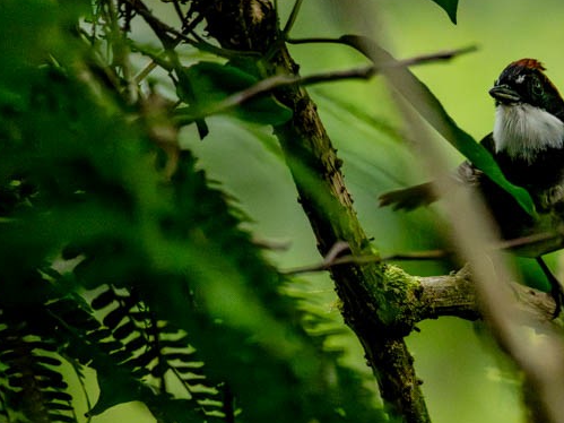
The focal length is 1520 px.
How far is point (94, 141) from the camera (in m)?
0.595
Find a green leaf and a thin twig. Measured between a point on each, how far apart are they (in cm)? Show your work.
Green leaf: pixel (443, 121), depth ≈ 72.3 cm
Thin twig: pixel (426, 256), depth ≈ 71.0 cm
Difference in the image plane ≈ 6.5 cm
Depth difference = 72.3 - 71.0 = 1.3 cm
Straight-line distance = √(difference in the image plane² + depth difference²) = √(6.5² + 1.3²) = 6.6 cm
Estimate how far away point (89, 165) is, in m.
0.601
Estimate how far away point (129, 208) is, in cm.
59.7
